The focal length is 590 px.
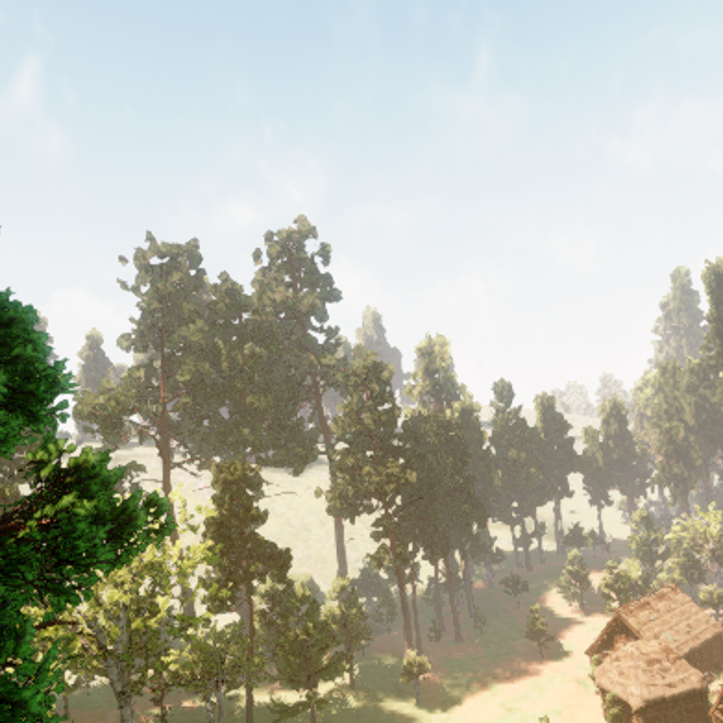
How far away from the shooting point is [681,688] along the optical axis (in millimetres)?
44567

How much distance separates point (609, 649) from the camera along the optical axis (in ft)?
185

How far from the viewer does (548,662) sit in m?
64.3

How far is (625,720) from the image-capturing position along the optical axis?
46525 millimetres

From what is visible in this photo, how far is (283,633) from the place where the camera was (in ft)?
165

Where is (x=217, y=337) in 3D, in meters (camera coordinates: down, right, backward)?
(-2.48, -17.24, -74.02)

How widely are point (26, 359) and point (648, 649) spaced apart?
54611 mm

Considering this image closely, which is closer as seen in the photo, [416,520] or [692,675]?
[692,675]

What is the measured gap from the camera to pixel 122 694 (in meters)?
39.1

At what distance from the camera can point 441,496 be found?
77.0 metres

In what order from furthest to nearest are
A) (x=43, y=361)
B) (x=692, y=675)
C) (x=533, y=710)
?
(x=533, y=710) > (x=692, y=675) > (x=43, y=361)

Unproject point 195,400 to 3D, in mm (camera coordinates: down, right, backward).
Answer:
(5059, -19489, -71966)

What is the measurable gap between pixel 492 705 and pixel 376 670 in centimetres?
1468

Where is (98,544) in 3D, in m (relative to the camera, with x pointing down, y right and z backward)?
(2.67, -3.72, -8.60)

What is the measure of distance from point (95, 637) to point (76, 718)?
31549 mm

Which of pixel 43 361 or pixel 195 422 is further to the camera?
pixel 195 422

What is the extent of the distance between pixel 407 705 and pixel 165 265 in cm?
5857

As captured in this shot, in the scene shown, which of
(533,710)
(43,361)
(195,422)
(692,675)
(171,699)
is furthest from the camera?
(195,422)

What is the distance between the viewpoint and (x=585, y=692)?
54.6m

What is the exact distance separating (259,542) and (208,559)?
5993 mm

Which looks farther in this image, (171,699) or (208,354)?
(208,354)

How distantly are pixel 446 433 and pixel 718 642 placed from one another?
3862 cm

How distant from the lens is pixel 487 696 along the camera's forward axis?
2251 inches
